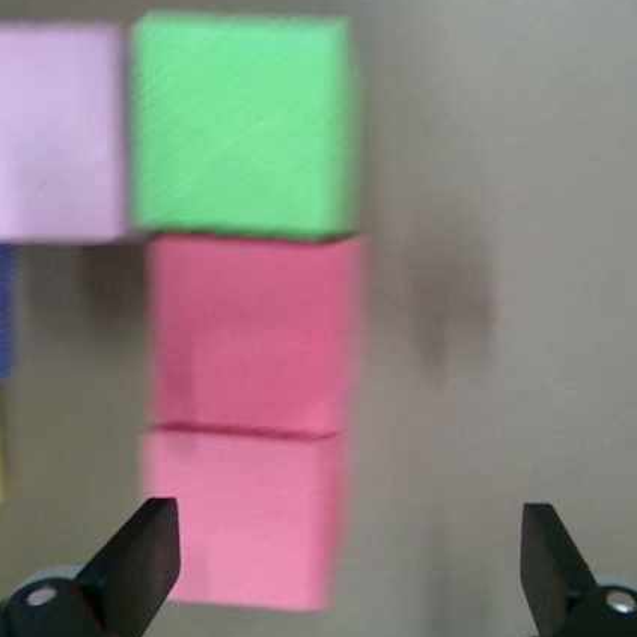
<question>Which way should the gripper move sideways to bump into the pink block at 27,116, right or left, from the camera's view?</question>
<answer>Left</answer>
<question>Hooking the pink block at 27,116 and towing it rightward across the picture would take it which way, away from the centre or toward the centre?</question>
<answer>Toward the centre</answer>
